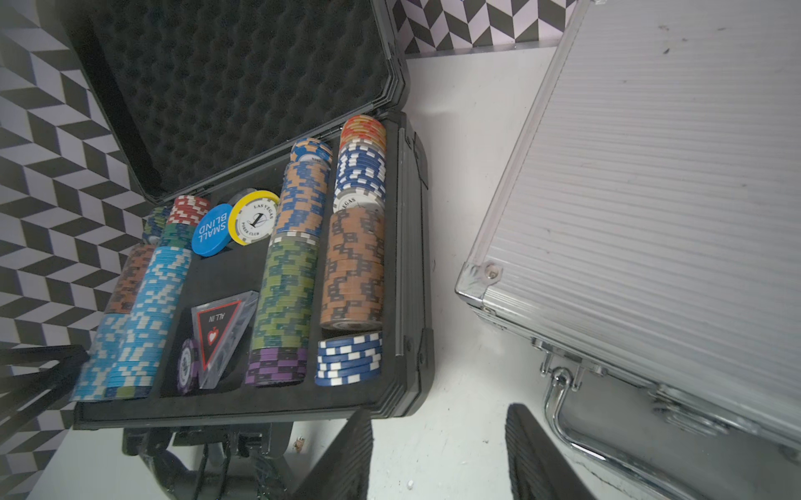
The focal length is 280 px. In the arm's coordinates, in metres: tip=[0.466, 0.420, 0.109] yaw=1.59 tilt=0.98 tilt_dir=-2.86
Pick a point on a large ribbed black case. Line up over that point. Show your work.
Large ribbed black case: pixel (215, 80)
Spot straight below the gripper: (463, 412)
Gap right in the picture ≈ -0.223 m
Gap up in the picture ≈ 0.293 m
Picture right, in the arm's axes = (cos(yaw), sin(yaw)) = (cos(1.59), sin(1.59)) = (-0.019, 1.000)
Picture up, in the arm's axes = (-sin(yaw), cos(yaw)) = (-1.000, -0.019)
Move = gap right × picture right + gap up × picture up = -0.223 × (-0.019, 1.000) + 0.293 × (-1.000, -0.019) = (-0.289, -0.229) m
New position = tip + move = (0.466, 0.420) + (-0.289, -0.229) = (0.177, 0.191) m
Length of the move = √((-0.289)² + (-0.229)²) = 0.369 m
Lined up to begin with (within 0.02 m)? 0.369 ≥ 0.02, so no
